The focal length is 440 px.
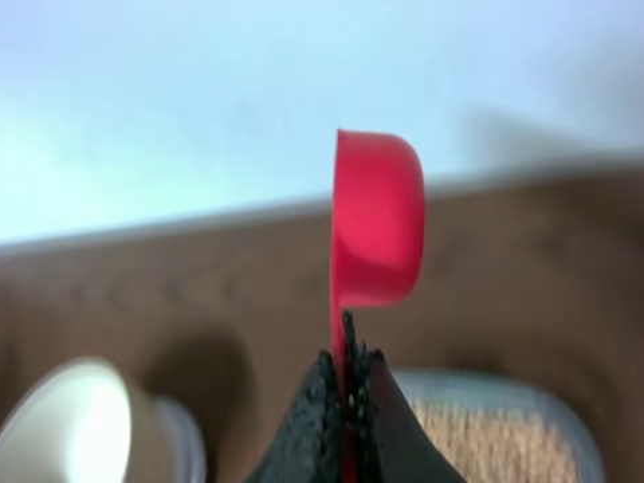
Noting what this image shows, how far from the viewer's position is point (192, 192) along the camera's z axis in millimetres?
538

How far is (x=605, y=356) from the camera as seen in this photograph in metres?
0.301

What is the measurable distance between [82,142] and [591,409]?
1.778 feet

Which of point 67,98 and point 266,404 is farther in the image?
point 67,98

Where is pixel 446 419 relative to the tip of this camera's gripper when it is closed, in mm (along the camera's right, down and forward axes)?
(79, 82, 187)

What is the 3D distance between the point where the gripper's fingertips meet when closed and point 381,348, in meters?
0.296

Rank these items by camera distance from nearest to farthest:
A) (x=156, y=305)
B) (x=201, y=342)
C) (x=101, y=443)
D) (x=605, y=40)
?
(x=605, y=40) → (x=101, y=443) → (x=201, y=342) → (x=156, y=305)

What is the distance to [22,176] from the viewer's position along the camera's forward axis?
1.912 ft

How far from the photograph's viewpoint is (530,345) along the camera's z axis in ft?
1.073

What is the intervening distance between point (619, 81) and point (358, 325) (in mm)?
279

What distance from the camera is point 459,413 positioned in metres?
0.281

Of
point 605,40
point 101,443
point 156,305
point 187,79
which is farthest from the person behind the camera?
point 156,305

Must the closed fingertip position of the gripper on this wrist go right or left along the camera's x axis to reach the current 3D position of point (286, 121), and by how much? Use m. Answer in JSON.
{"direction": "left", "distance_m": 0.035}

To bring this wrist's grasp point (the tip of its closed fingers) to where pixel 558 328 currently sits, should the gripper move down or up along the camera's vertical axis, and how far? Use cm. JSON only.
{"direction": "down", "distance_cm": 3.1}

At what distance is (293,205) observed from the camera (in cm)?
52.3

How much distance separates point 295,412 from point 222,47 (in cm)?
33.1

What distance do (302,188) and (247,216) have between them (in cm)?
9.7

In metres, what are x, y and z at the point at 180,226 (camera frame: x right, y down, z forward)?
(-0.194, -0.021, 0.604)

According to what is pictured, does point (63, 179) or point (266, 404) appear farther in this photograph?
point (63, 179)

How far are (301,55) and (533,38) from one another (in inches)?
6.51

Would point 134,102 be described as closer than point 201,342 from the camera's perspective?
Yes

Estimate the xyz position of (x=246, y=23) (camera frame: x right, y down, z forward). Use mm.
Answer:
(-56, -160, 320)

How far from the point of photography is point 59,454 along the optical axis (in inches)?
16.08

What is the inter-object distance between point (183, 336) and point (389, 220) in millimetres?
447

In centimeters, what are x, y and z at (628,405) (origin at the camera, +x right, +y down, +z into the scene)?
(20.3, 10.9, 28.0)

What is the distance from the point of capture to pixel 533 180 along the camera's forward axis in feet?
1.301

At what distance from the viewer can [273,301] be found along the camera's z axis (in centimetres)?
46.3
